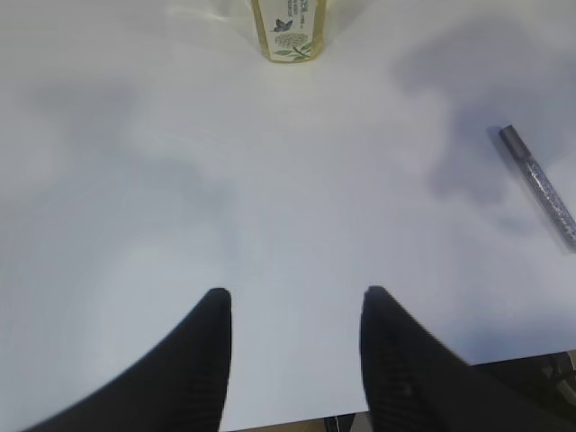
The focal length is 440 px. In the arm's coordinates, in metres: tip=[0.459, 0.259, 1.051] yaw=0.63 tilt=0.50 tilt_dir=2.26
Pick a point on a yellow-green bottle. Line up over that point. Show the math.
Yellow-green bottle: at (289, 24)
Where the gripper would land: (301, 277)
Gap right in the image ≈ -0.010 m
Gap up in the image ≈ 0.204 m
Image right, in the arm's axes = (cos(yaw), sin(yaw)) = (cos(0.63), sin(0.63)) = (0.808, 0.589)
Image up, in the arm's axes = (-sin(yaw), cos(yaw)) = (-0.589, 0.808)
Move = gap right * image right + gap up * image up = -0.010 * (0.808, 0.589) + 0.204 * (-0.589, 0.808) = (-0.128, 0.159) m
Target = tip + move = (0.459, 0.259) + (-0.128, 0.159) = (0.331, 0.418) m
Distance to move = sqrt((-0.128)^2 + 0.159^2) = 0.204 m
Lined up already (within 0.02 m)? 0.204 >= 0.02, so no
